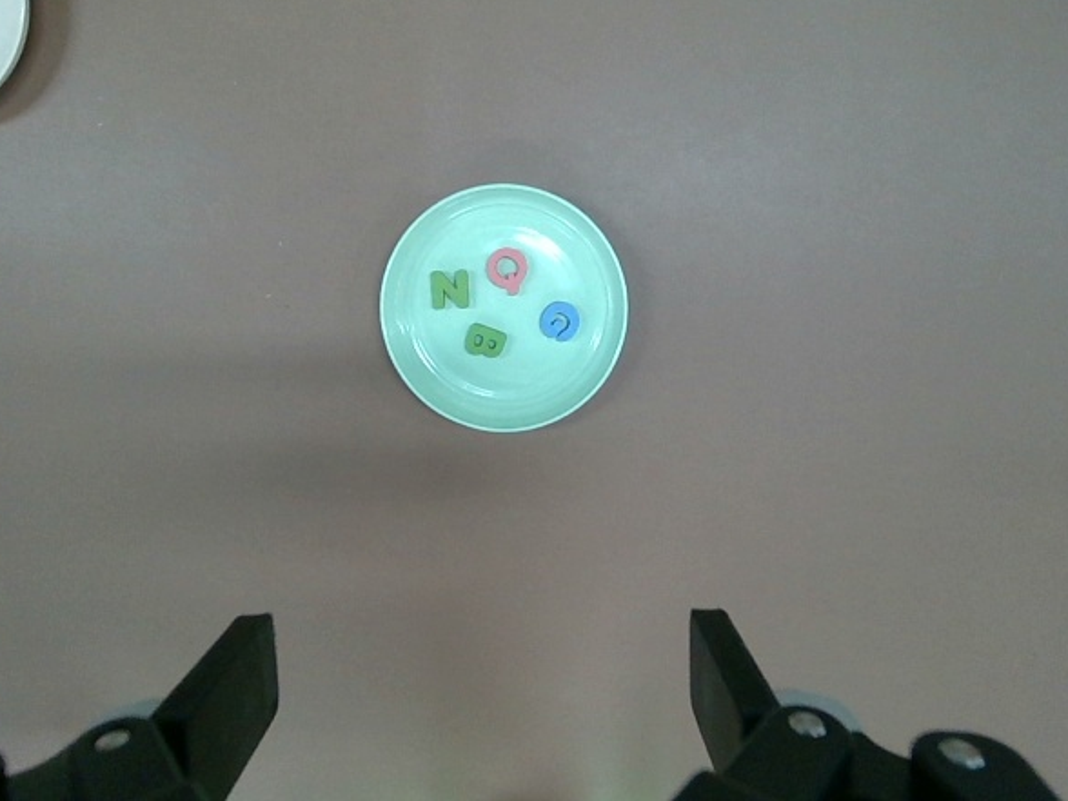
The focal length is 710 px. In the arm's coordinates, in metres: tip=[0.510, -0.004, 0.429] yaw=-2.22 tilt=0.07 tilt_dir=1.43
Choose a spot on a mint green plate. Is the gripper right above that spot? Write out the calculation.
Mint green plate: at (502, 342)
Where the gripper would land: (540, 363)
Offset right in the image ≈ -0.032 m
Offset up in the image ≈ 0.019 m
Image right, in the arm's axes = (cos(yaw), sin(yaw)) = (cos(-2.22), sin(-2.22)) = (-0.605, -0.797)
Image up, in the arm's axes = (-sin(yaw), cos(yaw)) = (0.797, -0.605)
Move = offset right * image right + offset up * image up = -0.032 * (-0.605, -0.797) + 0.019 * (0.797, -0.605) = (0.035, 0.014) m
New position = tip + move = (0.510, -0.004) + (0.035, 0.014) = (0.545, 0.010) m
Length of the move = sqrt(0.035^2 + 0.014^2) = 0.038 m
Lined up (within 0.02 m)? 0.038 >= 0.02, so no
